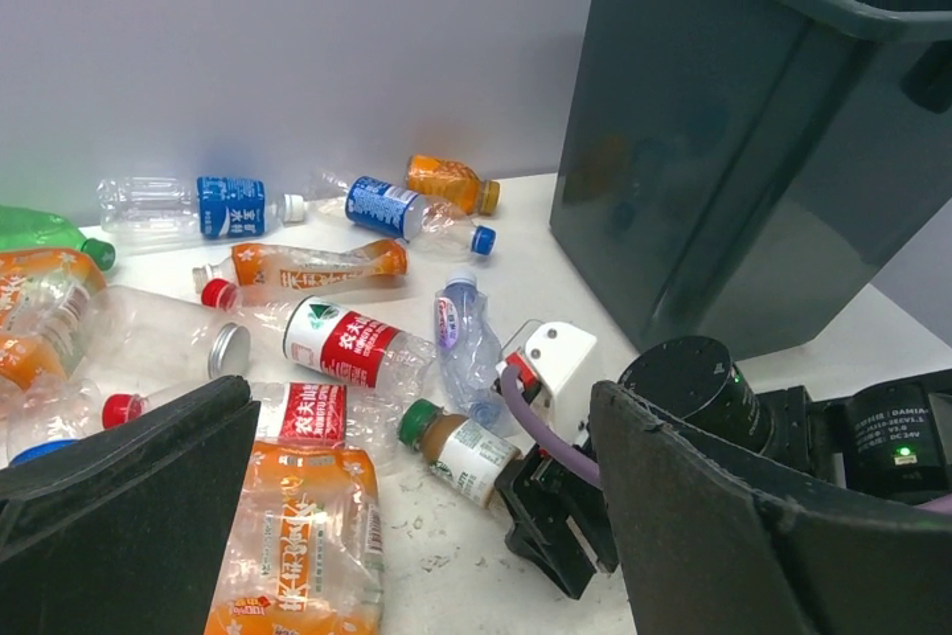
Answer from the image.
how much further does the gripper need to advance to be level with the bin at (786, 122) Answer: 9.9 in.
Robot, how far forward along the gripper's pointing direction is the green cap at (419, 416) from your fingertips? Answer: 6.0 in.
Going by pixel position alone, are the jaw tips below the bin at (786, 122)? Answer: Yes.
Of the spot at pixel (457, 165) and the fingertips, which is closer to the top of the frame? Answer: The spot at pixel (457, 165).
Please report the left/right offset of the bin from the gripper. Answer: Right: 8.9 in.
